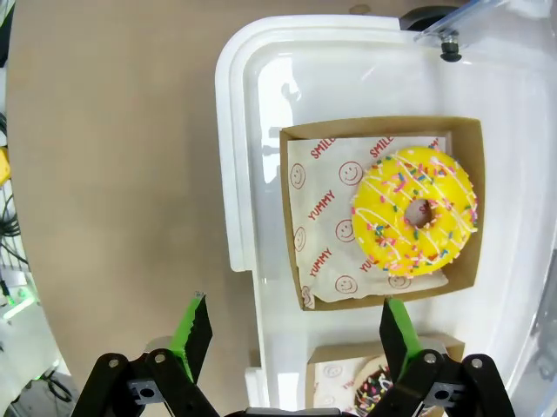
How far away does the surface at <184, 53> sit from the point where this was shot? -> approx. 21.4 cm
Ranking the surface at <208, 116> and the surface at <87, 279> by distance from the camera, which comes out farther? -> the surface at <87, 279>
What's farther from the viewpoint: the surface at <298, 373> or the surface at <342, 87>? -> the surface at <298, 373>
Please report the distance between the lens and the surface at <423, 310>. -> approx. 25.3 cm
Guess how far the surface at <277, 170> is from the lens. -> approx. 22.8 cm
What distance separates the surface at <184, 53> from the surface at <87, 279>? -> approx. 23.1 cm
